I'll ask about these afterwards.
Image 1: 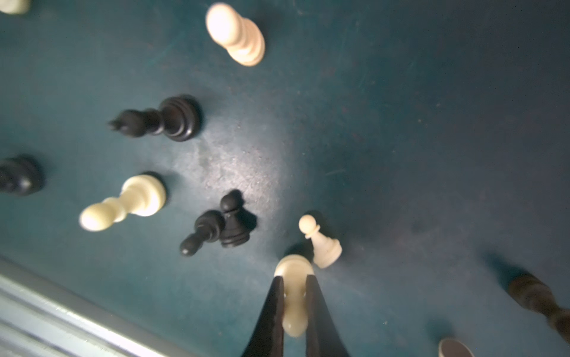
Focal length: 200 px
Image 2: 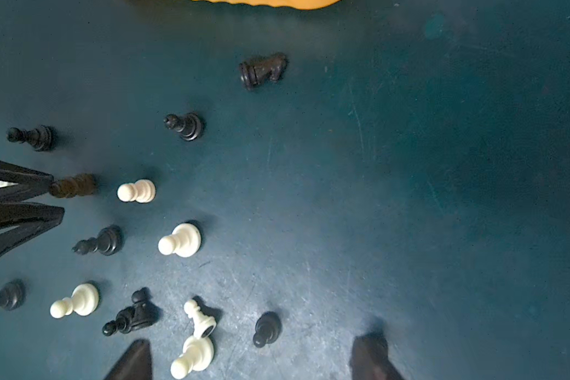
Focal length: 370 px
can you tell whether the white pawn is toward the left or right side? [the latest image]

Left

